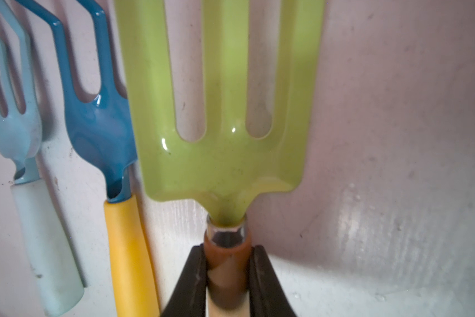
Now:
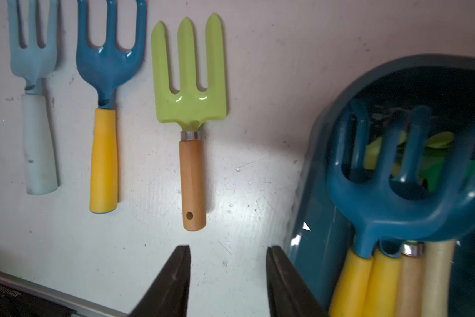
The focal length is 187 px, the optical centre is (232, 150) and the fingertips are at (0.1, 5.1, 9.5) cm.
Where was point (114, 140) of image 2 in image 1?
[142, 241]
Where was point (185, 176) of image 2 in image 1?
out of view
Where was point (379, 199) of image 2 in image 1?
out of view
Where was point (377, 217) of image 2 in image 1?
out of view
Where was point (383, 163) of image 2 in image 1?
out of view
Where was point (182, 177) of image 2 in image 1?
out of view
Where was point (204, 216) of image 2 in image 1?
out of view
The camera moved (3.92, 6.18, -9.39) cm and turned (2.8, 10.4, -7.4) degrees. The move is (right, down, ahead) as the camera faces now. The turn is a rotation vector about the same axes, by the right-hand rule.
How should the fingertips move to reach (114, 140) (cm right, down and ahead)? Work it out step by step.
Same point in image 1: (142, 241)
Lens distortion: small
Without the rotation = (142, 241) rotated by (-2.8, -10.4, 7.4) degrees = (78, 248)
Parallax in y = 248 - 140 = 108 px
Pixels from centre = 248 - 150 = 98 px
Depth = (focal length * move down - pixels from centre * move ahead) / parallax = (187 * 6.18 - 98 * (-9.39)) / 108 = (1155.66 - (-920.22)) / 108 = 2075.88 / 108 = 19.2 cm
Right of the camera = (x - centre x) * depth / focal length = (114 - 232) * 19.2 / 187 = -12.1 cm
Down from the camera = (y - centre y) * depth / focal length = (140 - 150) * 19.2 / 187 = -1.0 cm
From the fingertips = (right, down, depth) - fingertips = (-12.1, -1.0, 19.2) - (0.1, 5.1, 9.5) = (-12.2, -6.1, 9.7) cm
Between the fingers? no
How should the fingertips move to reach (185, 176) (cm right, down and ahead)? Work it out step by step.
Same point in image 1: out of view, so can't triangulate
Depth by eye ≈ 17.7 cm
Right of the camera ≈ -4.5 cm
Down from the camera ≈ 2.3 cm
From the fingertips = (right, down, depth) - fingertips = (-4.5, 2.3, 17.7) - (0.1, 5.1, 9.5) = (-4.6, -2.8, 8.2) cm
Between the fingers? no
